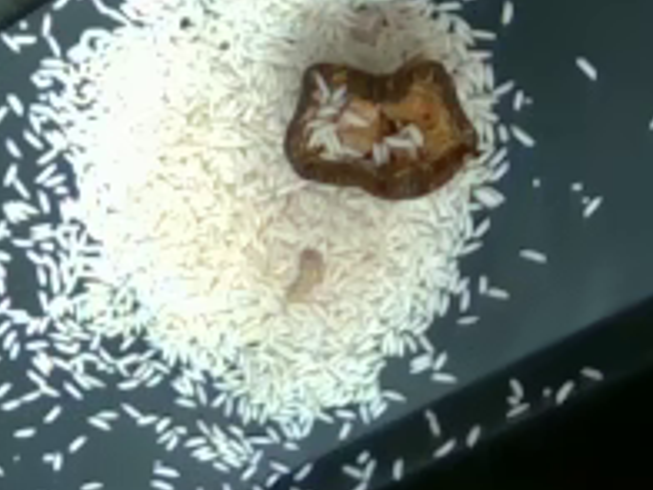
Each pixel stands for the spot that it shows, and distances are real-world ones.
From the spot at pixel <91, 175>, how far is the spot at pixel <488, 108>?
roughly 0.104 metres
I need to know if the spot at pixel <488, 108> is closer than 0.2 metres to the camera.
no
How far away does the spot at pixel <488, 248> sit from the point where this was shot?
roughly 0.296 metres
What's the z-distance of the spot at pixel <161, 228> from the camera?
roughly 0.290 metres
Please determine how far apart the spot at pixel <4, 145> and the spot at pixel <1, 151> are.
roughly 0.002 metres
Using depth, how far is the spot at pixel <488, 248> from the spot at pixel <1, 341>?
roughly 0.137 metres
